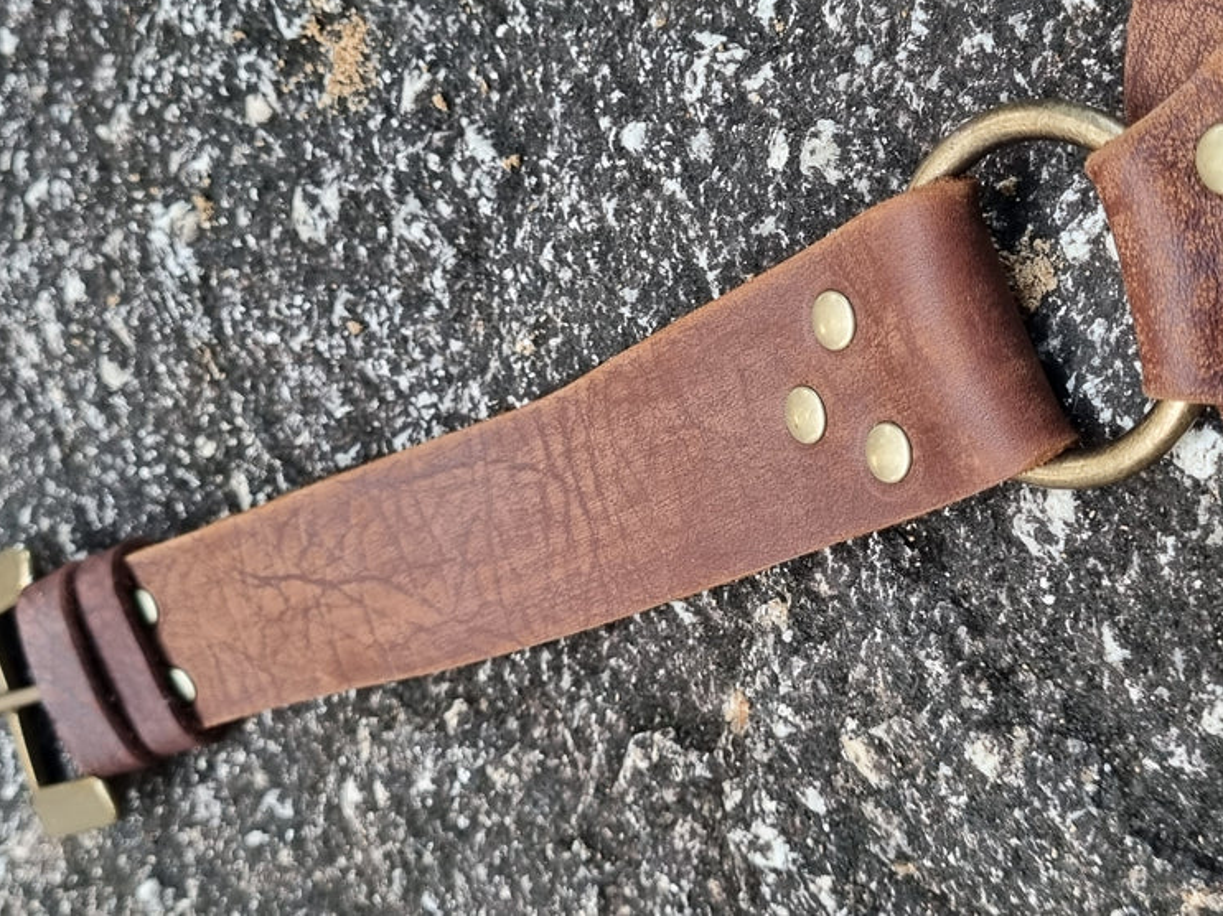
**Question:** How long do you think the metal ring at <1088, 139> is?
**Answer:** 4.8 cm

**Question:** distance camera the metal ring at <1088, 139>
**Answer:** 24.3 cm

